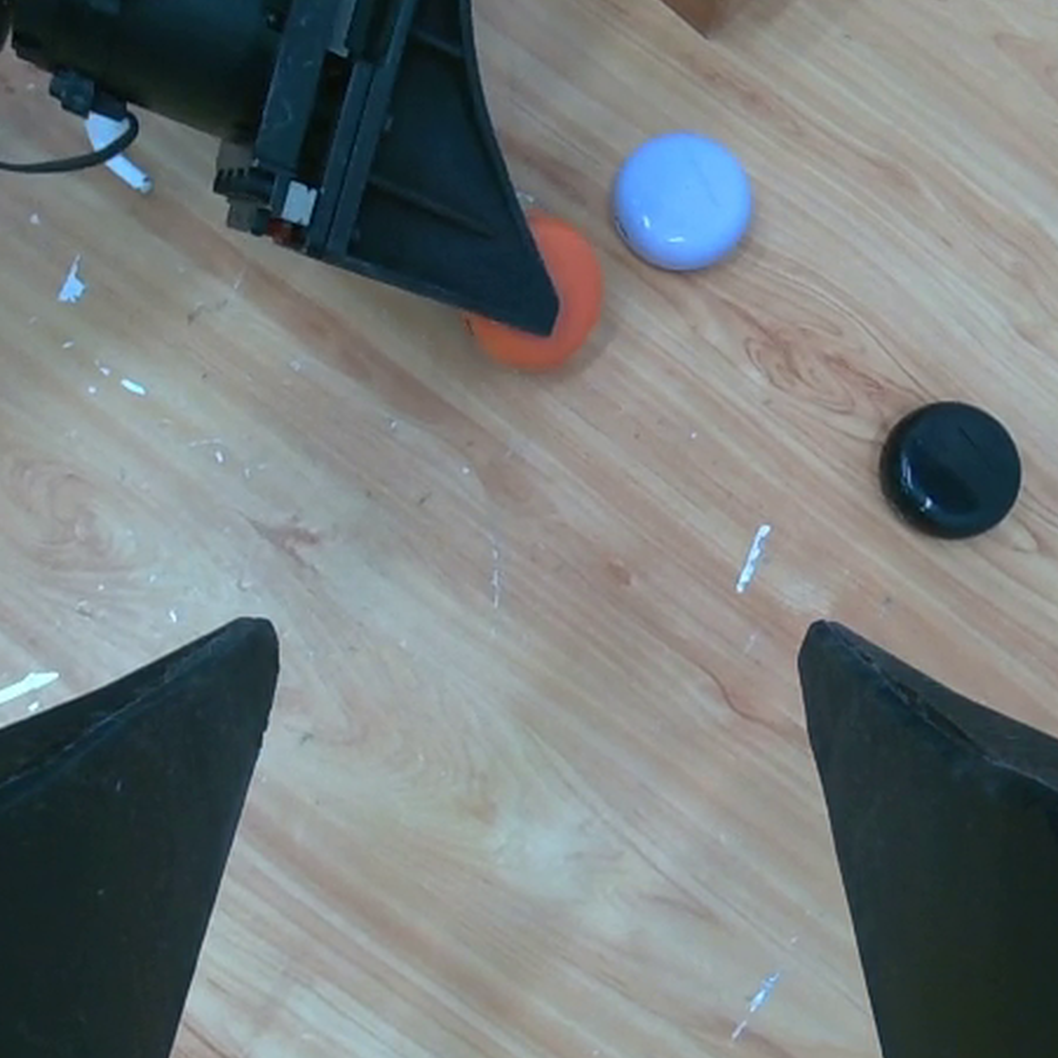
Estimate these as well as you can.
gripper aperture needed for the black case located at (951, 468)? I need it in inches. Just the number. 1.9
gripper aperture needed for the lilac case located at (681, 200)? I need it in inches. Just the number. 1.9
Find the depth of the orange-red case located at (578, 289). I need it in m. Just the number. 0.301
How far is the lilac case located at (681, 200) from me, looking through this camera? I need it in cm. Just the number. 31.9
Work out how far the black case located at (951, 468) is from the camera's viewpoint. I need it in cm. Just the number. 31.5
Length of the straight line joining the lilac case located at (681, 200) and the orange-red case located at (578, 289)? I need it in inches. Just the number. 2.1
